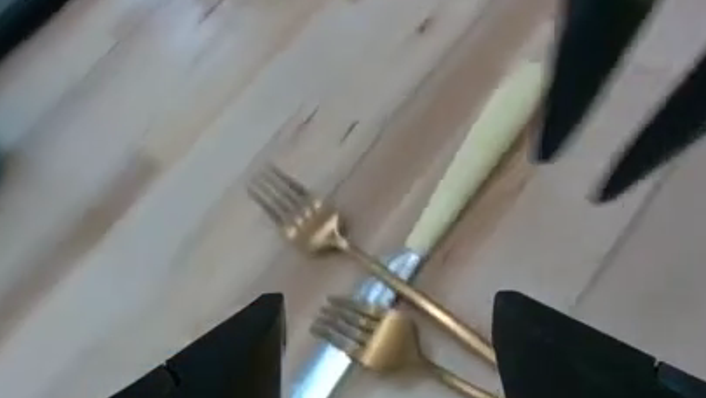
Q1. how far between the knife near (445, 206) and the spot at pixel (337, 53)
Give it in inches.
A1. 5.0 inches

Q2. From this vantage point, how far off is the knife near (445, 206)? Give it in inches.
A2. 10.0 inches

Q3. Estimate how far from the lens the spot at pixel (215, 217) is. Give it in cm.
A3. 29.2 centimeters

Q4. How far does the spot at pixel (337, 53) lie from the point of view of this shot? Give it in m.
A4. 0.330 meters

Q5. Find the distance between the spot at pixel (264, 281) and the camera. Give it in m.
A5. 0.262 meters

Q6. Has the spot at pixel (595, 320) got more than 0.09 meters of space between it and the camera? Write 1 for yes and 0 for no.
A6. 1

